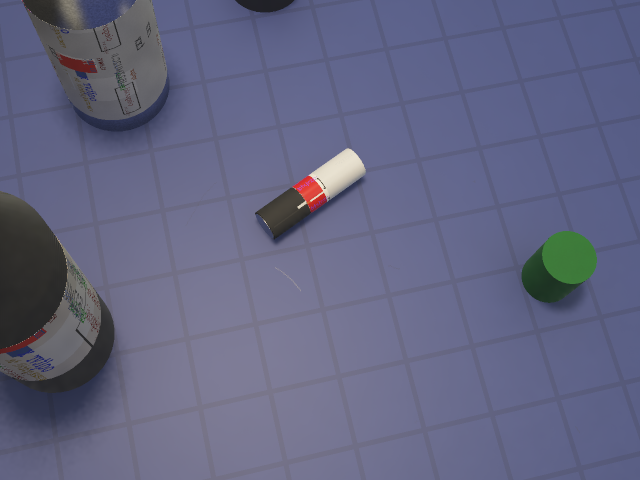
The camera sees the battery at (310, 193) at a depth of 48.0 centimeters.
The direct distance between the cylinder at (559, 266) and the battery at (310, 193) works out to 13.8 centimeters.
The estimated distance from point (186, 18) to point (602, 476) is 35.3 centimeters.
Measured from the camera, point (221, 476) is 44.8 centimeters away.
